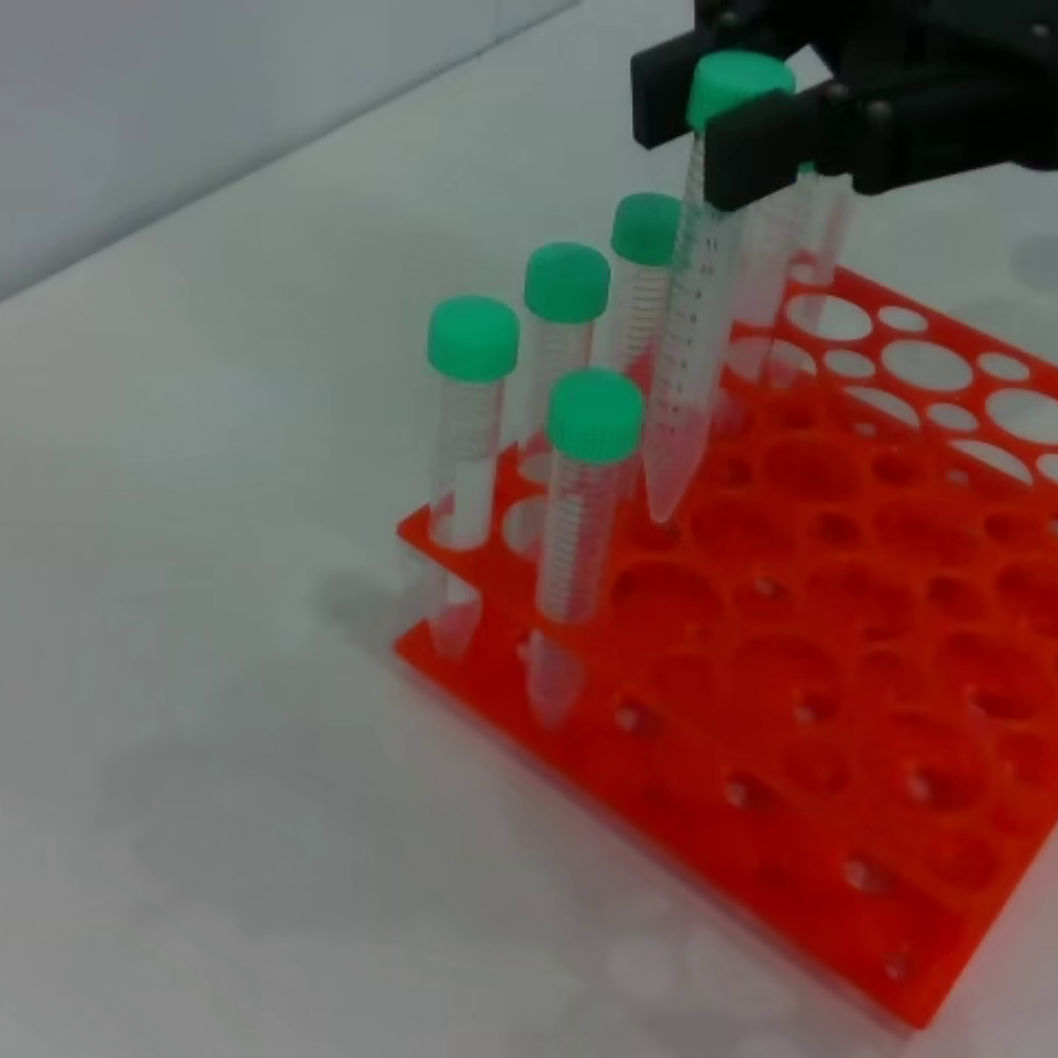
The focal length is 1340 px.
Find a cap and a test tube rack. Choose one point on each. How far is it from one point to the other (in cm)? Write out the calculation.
Cap: pixel (596, 406), depth ≈ 28.3 cm
Test tube rack: pixel (937, 552), depth ≈ 38.0 cm
Offset across the image ≈ 10.6 cm
Depth offset = 38.0 − 28.3 = 9.7 cm
Total distance = √(offset across the image² + depth offset²) = √(10.6² + 9.7²) = 14.4 cm
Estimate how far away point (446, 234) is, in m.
0.544
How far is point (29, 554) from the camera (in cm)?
39.3
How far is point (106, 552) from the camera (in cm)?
39.7
